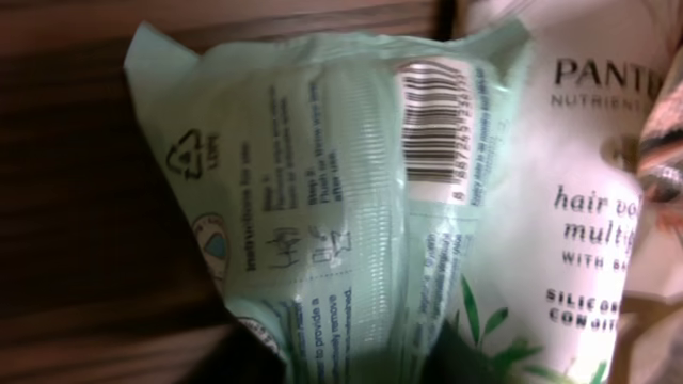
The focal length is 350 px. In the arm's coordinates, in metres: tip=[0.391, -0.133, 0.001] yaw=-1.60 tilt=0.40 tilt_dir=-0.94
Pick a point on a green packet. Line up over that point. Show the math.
Green packet: at (271, 118)
Going straight down, the gripper lands at: (339, 315)
Gap right in the picture ≈ -0.019 m
Gap up in the picture ≈ 0.052 m
Picture right, in the arm's axes = (cos(yaw), sin(yaw)) = (cos(-1.60), sin(-1.60)) = (-0.029, -1.000)
Picture up, in the arm's axes = (-sin(yaw), cos(yaw)) = (1.000, -0.029)
Move = gap right × picture right + gap up × picture up = -0.019 × (-0.029, -1.000) + 0.052 × (1.000, -0.029) = (0.053, 0.017) m
New position = tip + move = (0.391, -0.133) + (0.053, 0.017) = (0.444, -0.116) m
Distance to move = √(0.053² + 0.017²) = 0.056 m
Lined up before moving (within 0.02 m)? 0.056 ≥ 0.02, so no
